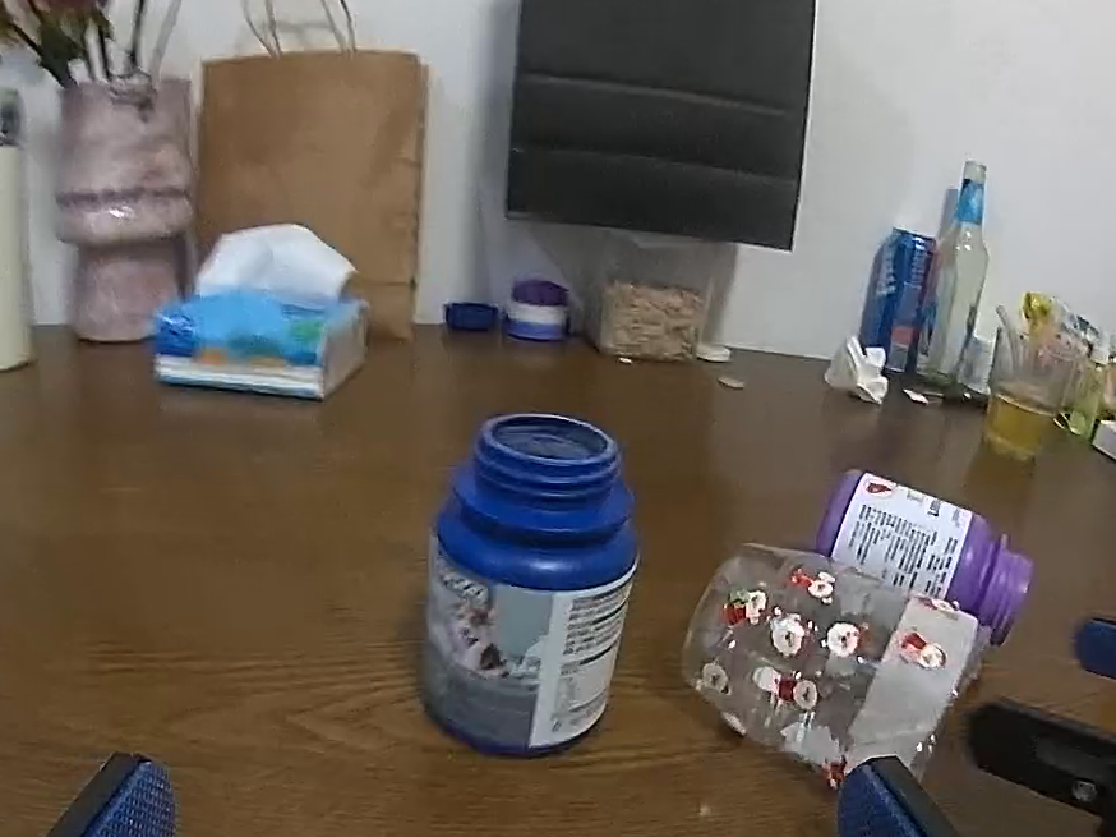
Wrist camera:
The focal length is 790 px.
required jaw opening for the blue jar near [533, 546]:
5.8 centimetres.
